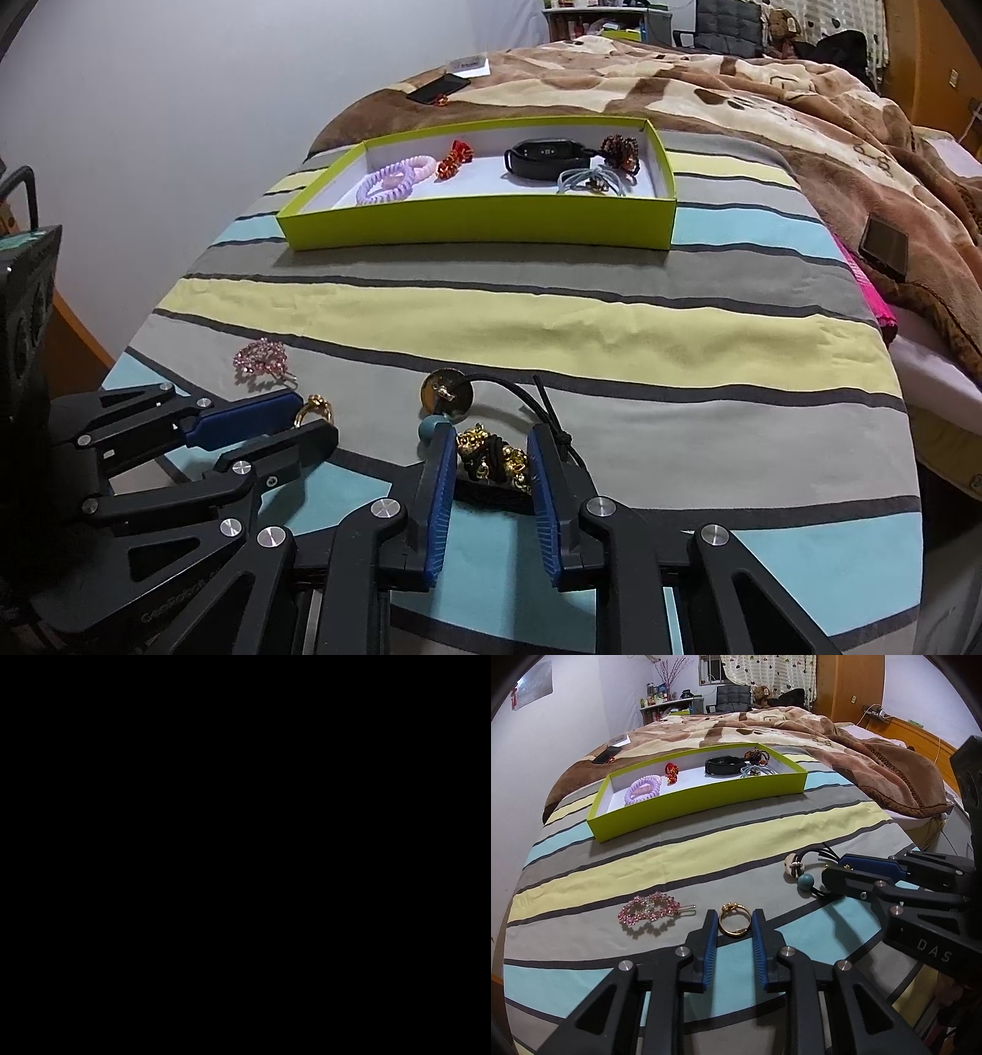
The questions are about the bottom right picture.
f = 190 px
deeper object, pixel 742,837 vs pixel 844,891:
pixel 742,837
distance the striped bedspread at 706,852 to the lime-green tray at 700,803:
6.6 cm
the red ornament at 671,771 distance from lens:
25.2 cm
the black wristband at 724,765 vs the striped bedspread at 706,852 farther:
the black wristband
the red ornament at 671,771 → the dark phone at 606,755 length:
66.1 cm
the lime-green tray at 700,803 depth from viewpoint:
19.6 cm
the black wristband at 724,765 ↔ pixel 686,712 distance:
225.7 cm
